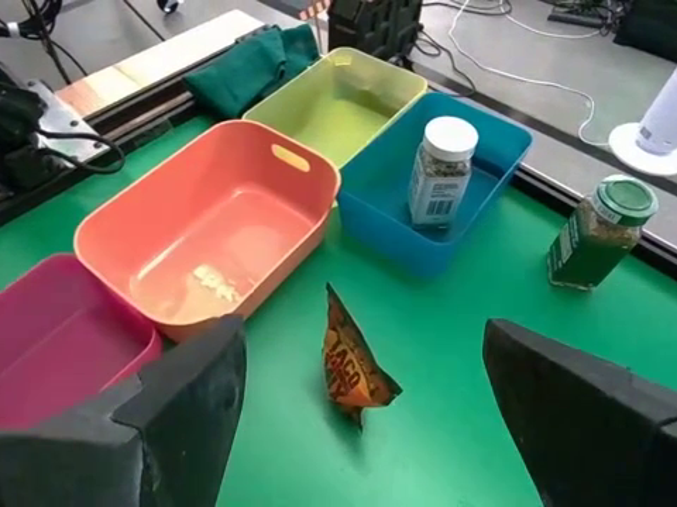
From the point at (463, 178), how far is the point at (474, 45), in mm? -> 2144 millimeters
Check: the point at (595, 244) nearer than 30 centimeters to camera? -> no
